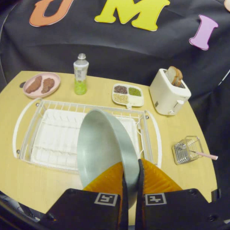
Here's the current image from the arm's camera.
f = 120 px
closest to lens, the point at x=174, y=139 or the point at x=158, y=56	the point at x=174, y=139
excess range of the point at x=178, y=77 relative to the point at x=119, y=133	35.4 centimetres
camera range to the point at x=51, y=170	31.8 centimetres
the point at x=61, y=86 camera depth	59.3 centimetres
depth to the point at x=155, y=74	74.0 centimetres
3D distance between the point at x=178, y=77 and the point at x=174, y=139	33.3 centimetres
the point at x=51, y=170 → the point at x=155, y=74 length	82.5 centimetres
